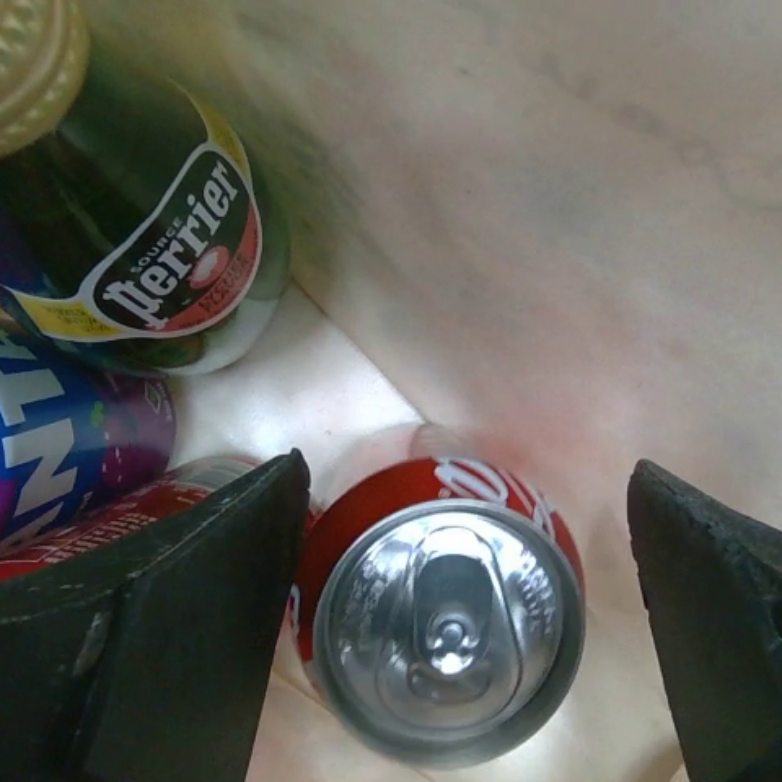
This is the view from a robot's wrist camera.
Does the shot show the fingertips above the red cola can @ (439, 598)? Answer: Yes.
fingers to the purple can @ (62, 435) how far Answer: 9.3 centimeters.
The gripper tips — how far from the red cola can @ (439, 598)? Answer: 3.4 centimeters.
